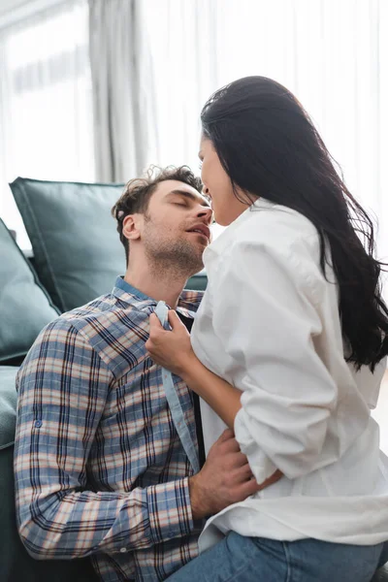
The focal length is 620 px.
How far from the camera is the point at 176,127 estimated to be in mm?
4211

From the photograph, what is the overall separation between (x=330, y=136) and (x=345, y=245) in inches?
108

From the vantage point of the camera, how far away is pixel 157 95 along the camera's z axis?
4.27m

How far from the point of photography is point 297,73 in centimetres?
350

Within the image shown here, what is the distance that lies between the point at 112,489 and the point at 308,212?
58cm

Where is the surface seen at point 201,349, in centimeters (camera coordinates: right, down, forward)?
(1, 9, 95)

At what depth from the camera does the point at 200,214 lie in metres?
1.36

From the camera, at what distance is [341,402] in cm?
87

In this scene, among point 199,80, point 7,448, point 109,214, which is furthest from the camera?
point 199,80

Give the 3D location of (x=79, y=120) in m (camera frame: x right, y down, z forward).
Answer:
(-0.93, -1.38, 5.01)

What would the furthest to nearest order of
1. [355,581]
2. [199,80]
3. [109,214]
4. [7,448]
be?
[199,80] → [109,214] → [7,448] → [355,581]

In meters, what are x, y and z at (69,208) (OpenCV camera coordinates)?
(-0.40, -0.27, 1.99)

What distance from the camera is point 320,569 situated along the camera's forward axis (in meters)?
0.82

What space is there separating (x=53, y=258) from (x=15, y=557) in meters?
1.08

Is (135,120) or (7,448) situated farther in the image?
(135,120)

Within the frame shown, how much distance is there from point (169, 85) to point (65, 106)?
4.36 ft

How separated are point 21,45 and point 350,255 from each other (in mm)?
5357

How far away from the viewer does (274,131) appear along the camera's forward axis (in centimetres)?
92

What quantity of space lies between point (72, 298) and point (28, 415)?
0.91 meters

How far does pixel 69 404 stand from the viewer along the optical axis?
103cm

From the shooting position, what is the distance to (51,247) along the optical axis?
193 centimetres

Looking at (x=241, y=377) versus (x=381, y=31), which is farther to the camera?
(x=381, y=31)

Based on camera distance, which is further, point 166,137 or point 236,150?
point 166,137
